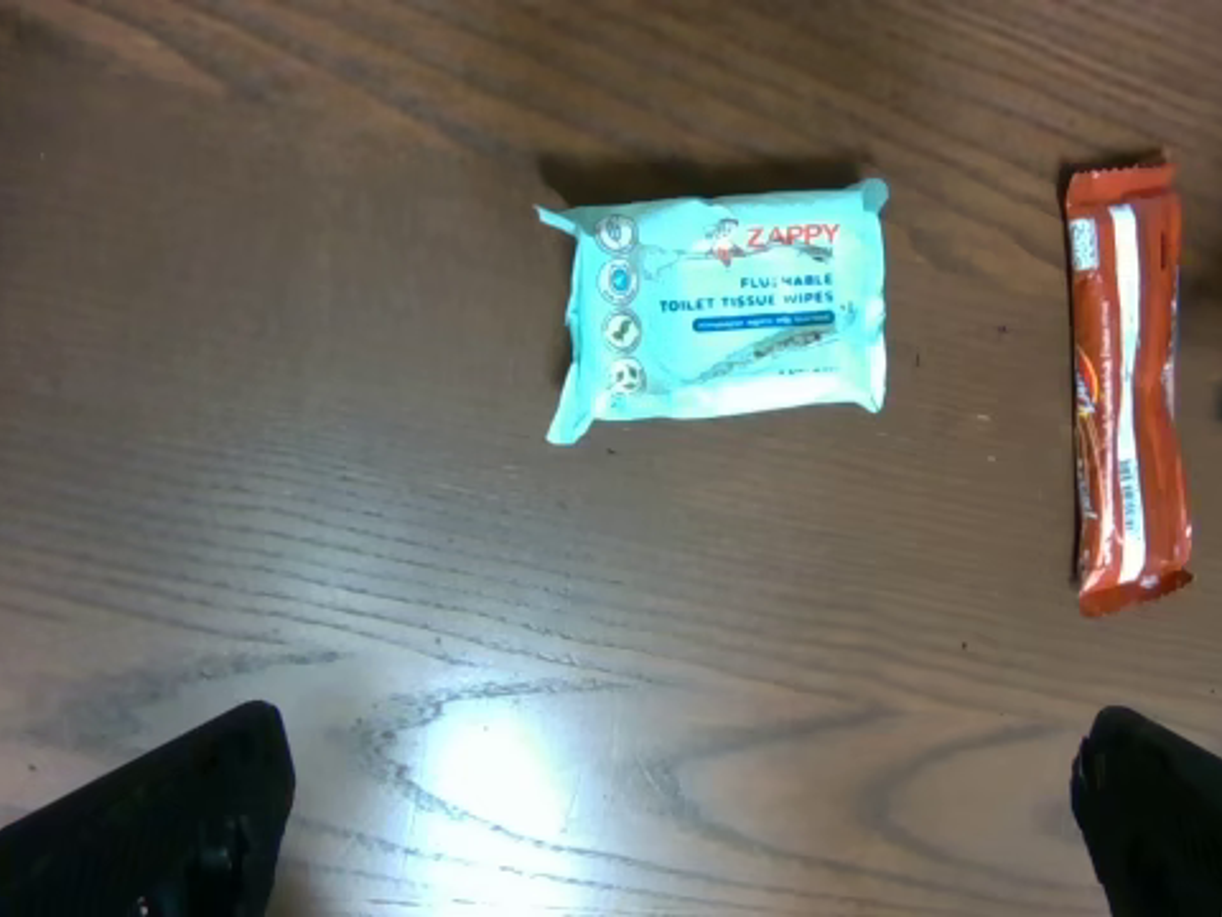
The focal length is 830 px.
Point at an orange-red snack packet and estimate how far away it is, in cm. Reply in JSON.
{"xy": [1121, 205], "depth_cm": 33.2}
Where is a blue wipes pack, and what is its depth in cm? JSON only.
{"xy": [726, 317], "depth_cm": 27.5}
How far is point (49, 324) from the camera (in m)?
0.261
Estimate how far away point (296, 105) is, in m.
0.265
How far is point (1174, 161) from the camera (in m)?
0.336
